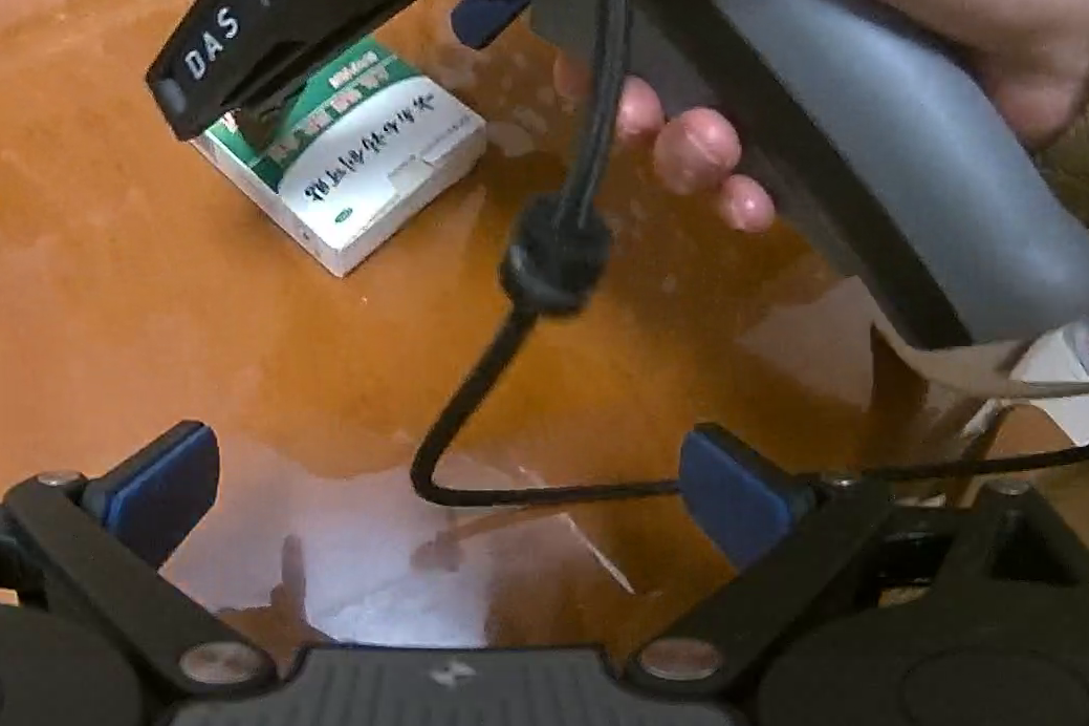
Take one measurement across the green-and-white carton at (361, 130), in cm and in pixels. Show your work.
Physical span: about 6.6 cm
Opposite edges: (265, 211), (426, 76)
Apparent span = sqrt((426 - 265)^2 + (211 - 76)^2) = 210 px
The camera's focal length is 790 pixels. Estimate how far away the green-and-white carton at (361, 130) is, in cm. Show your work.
Depth = focal length * physical span / apparent span = 790 * 6.6 / 210 = 24.8 cm
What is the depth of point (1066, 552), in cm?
6.3
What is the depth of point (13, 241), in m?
0.238
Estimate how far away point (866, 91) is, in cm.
10.8
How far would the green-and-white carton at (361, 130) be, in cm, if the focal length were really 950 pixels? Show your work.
Depth = focal length * physical span / apparent span = 950 * 6.6 / 210 = 29.9 cm
